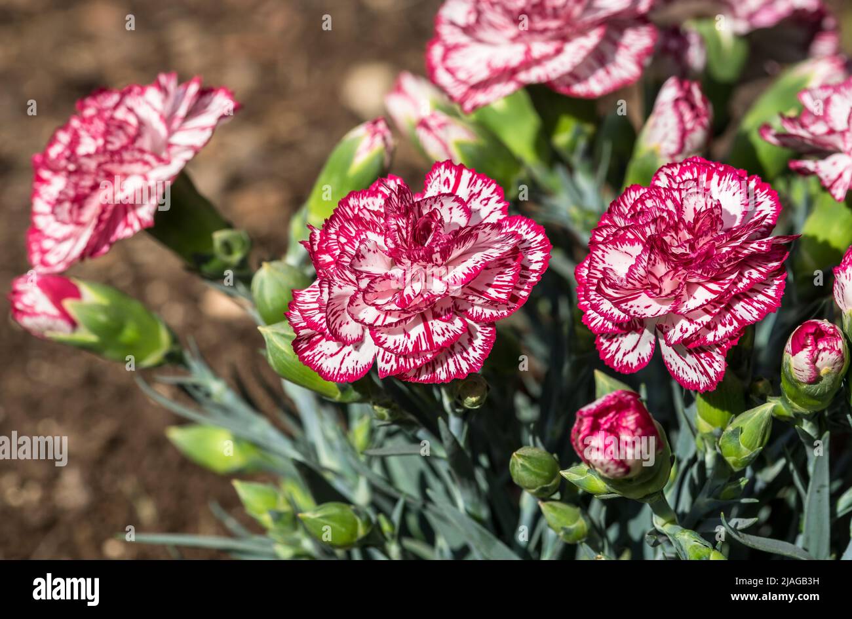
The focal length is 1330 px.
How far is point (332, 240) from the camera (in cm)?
21.7
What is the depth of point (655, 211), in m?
0.21
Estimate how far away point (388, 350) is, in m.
0.21
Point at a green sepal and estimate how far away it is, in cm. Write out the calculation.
Pixel: (295, 366)
Opposite edges: (257, 329), (355, 401)
Size in the image = sqrt((355 - 257)^2 + (401 - 329)^2) = 122 px
True size ≈ 2.1 cm
Distance = focal length * true size / size in the image = 1330 * 2.1 / 122 = 22.9 cm
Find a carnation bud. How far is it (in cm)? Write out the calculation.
Pixel: (91, 319)
Opposite edges: (11, 292), (173, 348)
Size in the image = sqrt((173 - 11)^2 + (348 - 292)^2) = 171 px
True size ≈ 3.4 cm
Distance = focal length * true size / size in the image = 1330 * 3.4 / 171 = 26.4 cm
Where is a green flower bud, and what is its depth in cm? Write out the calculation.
Pixel: (343, 178)
Opposite edges: (287, 260), (386, 124)
Size in the image = sqrt((386 - 287)^2 + (260 - 124)^2) = 168 px
True size ≈ 3.3 cm
Distance = focal length * true size / size in the image = 1330 * 3.3 / 168 = 26.1 cm
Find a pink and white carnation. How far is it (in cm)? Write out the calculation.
Pixel: (414, 278)
Opposite edges: (294, 347), (524, 217)
Size in the image = sqrt((524 - 294)^2 + (347 - 217)^2) = 264 px
True size ≈ 4.2 cm
Distance = focal length * true size / size in the image = 1330 * 4.2 / 264 = 21.2 cm
